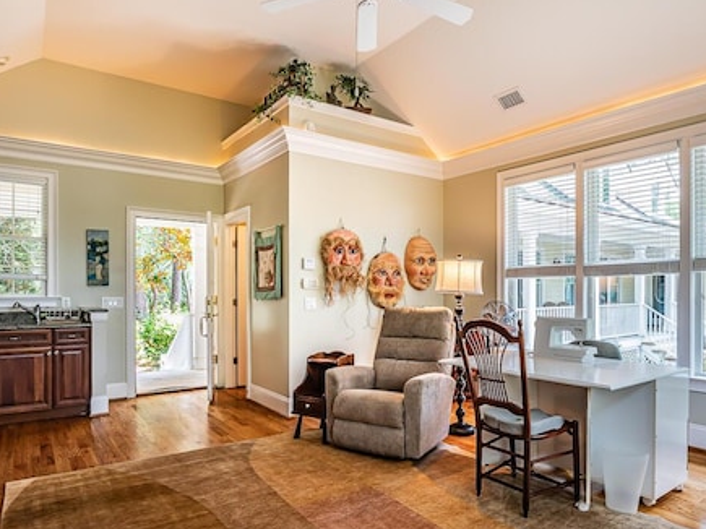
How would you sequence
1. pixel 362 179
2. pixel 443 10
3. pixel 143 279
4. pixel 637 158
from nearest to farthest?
pixel 443 10 < pixel 637 158 < pixel 362 179 < pixel 143 279

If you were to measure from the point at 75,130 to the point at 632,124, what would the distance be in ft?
18.5

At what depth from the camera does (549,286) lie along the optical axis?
5.02m

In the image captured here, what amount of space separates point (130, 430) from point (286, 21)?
13.0 feet

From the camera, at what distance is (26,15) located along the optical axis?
14.5 feet

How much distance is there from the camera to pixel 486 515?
8.62 feet

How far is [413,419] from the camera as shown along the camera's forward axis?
11.2 feet

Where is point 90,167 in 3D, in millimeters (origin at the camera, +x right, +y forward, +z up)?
(-2875, 5806, 1052)

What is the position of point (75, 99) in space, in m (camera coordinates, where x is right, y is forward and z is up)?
(-3.00, 5.79, 1.78)

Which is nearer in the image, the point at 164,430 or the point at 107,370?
the point at 164,430

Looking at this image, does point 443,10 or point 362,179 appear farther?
point 362,179

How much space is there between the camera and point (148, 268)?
8.35m

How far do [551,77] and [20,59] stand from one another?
516 centimetres

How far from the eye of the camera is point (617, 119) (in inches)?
170

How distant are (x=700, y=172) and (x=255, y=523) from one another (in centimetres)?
403

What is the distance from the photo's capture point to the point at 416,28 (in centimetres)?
482

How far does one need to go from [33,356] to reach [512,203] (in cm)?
495

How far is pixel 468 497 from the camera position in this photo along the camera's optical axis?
2.86 metres

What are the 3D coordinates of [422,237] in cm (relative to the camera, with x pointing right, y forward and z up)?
(83, 590, 31)

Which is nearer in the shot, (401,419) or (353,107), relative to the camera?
(401,419)

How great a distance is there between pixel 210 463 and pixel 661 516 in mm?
2842

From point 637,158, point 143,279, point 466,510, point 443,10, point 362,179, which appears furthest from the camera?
point 143,279

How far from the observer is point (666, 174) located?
4041 millimetres
